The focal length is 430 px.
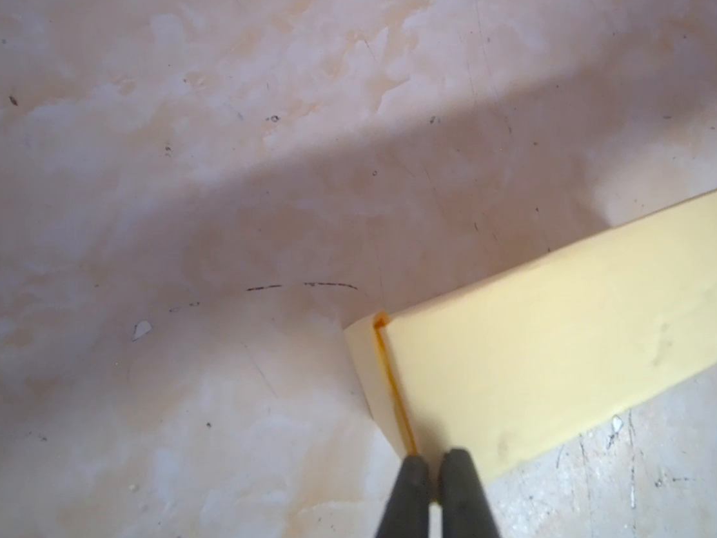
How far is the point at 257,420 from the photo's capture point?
0.647ft

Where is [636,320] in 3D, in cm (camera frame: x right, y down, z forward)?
(7.4, 1.3, 10.7)

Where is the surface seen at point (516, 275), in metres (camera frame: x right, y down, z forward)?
(0.040, 0.001, 0.105)

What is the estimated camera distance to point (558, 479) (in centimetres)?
20.5

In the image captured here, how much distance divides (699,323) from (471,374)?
0.227ft

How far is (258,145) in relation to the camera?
0.21 m

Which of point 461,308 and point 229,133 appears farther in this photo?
point 229,133

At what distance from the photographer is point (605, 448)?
0.21m

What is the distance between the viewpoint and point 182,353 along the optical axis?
19.7cm

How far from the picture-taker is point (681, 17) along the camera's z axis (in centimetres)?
23.9

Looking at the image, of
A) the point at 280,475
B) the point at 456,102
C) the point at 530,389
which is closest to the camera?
the point at 530,389

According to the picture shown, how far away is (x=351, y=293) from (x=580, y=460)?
13.6 centimetres

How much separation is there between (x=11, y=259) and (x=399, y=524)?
0.622 feet

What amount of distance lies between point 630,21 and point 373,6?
161 millimetres

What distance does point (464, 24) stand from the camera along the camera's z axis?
0.735 feet

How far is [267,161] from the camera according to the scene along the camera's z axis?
0.21 metres

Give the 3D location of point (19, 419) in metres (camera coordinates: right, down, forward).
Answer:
(-0.123, 0.051, 0.191)

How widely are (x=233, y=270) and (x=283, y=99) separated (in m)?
0.08

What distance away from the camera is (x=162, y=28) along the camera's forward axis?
210 mm

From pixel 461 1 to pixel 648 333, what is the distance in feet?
0.65

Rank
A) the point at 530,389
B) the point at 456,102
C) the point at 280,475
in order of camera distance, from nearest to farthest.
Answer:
the point at 530,389 → the point at 280,475 → the point at 456,102

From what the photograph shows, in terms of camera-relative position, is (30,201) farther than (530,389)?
Yes

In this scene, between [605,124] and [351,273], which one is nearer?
[351,273]
